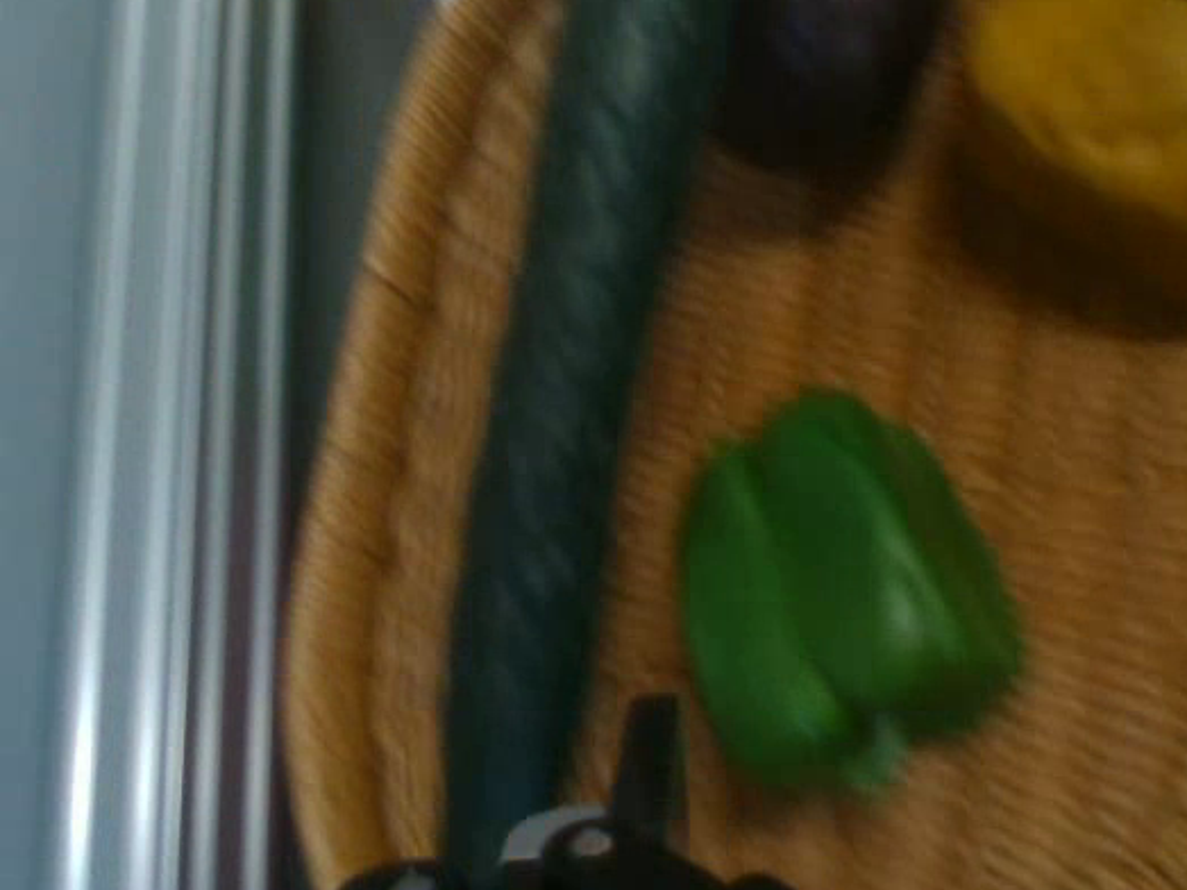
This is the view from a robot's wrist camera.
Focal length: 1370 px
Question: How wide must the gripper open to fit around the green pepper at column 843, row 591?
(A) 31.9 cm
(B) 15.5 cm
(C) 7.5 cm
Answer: (C) 7.5 cm

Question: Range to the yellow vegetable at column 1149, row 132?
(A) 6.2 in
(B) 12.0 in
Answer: (B) 12.0 in

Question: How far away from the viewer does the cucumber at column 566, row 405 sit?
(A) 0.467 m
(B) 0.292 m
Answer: (B) 0.292 m

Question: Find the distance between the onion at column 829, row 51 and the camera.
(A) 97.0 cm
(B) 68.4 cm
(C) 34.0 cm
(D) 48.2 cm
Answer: (C) 34.0 cm

